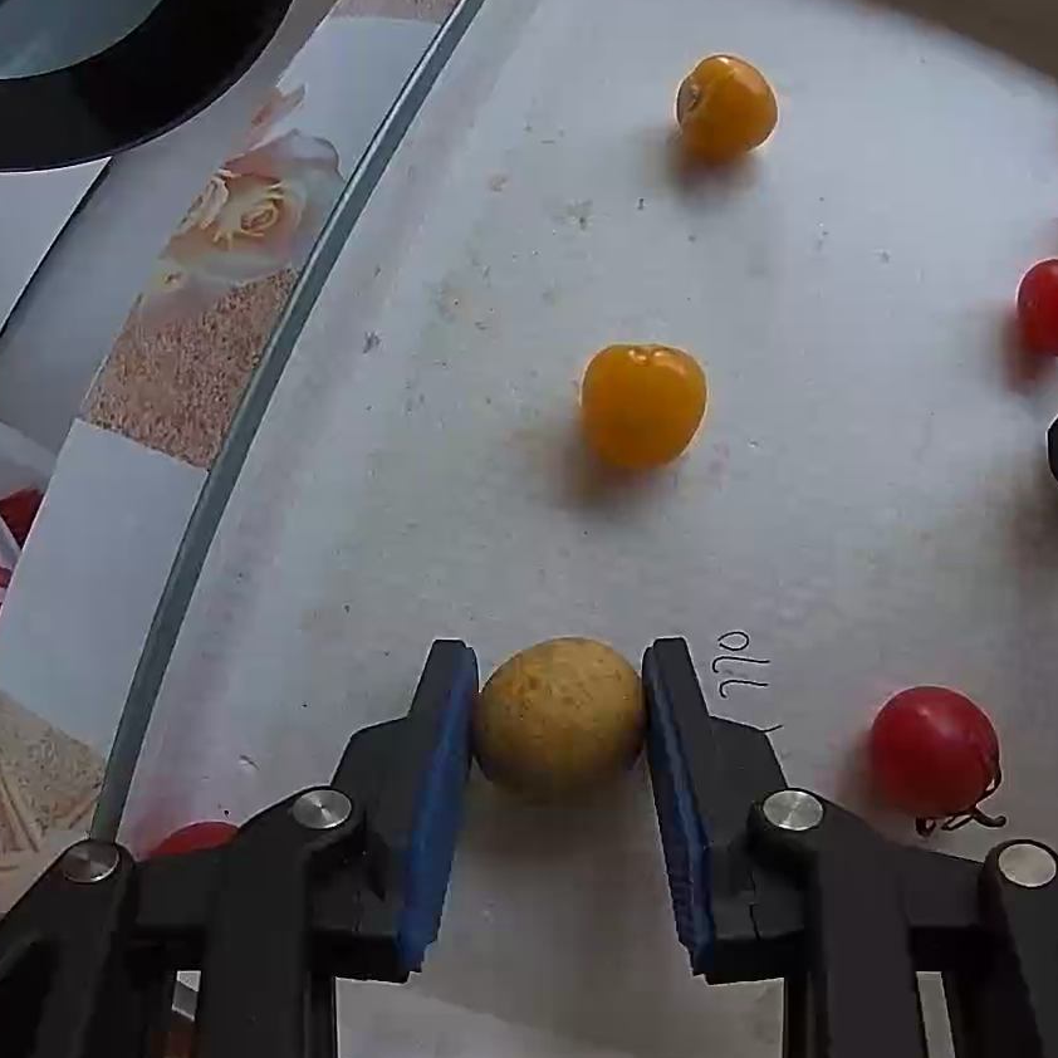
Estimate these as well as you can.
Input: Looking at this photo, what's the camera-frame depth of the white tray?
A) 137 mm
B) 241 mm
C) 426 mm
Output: A
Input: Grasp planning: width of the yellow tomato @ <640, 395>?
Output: 21 mm.
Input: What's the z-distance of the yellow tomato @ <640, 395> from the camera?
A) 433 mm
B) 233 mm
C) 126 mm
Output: C
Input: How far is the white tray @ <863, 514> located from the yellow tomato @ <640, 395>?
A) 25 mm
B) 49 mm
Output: B
